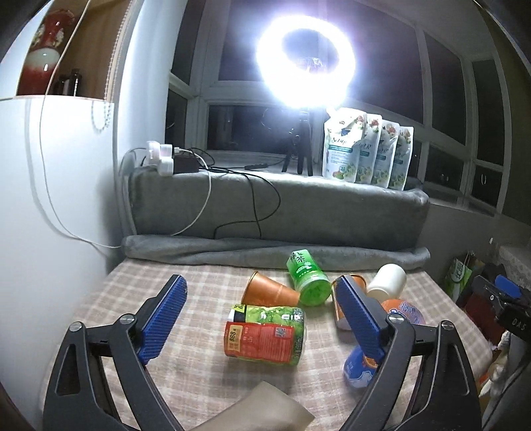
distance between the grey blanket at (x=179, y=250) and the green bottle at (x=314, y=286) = 11.7 in
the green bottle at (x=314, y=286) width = 2.2 in
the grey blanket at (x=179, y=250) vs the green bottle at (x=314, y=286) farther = the grey blanket
